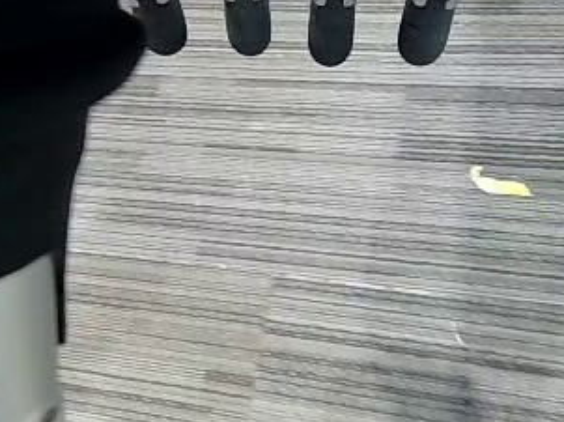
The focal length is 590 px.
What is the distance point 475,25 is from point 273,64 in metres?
0.264

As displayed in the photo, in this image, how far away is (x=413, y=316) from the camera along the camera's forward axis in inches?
25.19

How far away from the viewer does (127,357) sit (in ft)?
2.247

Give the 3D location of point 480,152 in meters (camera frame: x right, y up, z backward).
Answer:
(0.233, 0.070, -0.685)

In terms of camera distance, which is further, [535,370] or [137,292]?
[137,292]

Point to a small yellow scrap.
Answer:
[503, 183]

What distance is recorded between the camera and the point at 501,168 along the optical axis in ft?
2.212

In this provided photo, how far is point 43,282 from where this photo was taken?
2.96 inches

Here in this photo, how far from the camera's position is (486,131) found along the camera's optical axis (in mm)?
693

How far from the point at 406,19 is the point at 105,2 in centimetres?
11.1

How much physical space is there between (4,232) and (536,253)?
648 mm

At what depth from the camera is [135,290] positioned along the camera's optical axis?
28.06 inches

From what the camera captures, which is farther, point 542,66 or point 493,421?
point 542,66

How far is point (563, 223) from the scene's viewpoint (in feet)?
2.104

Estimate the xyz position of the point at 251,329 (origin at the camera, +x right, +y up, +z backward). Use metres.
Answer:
(-0.034, -0.133, -0.670)

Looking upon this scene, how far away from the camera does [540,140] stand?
0.675m

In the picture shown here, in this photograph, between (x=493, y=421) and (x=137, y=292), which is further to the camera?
(x=137, y=292)

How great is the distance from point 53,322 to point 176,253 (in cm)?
64.9
